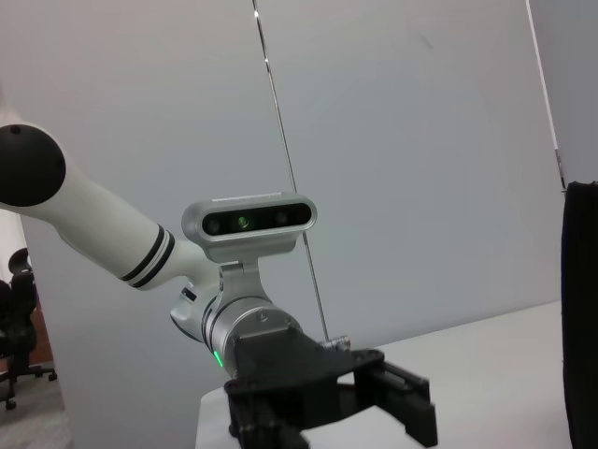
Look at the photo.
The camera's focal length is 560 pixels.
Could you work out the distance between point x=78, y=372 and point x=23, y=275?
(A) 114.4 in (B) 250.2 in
(A) 114.4 in
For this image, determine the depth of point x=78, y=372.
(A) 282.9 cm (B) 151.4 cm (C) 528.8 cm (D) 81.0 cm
(D) 81.0 cm
